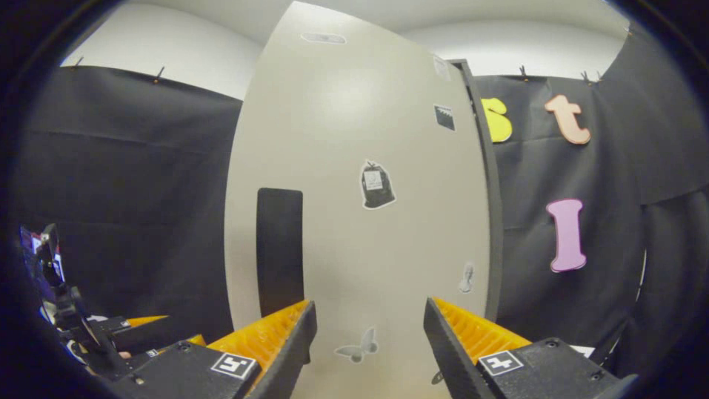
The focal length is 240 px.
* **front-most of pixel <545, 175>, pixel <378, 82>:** pixel <378, 82>
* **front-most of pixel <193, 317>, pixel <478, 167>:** pixel <478, 167>
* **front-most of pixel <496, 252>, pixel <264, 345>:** pixel <264, 345>
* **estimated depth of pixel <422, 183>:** 273 millimeters
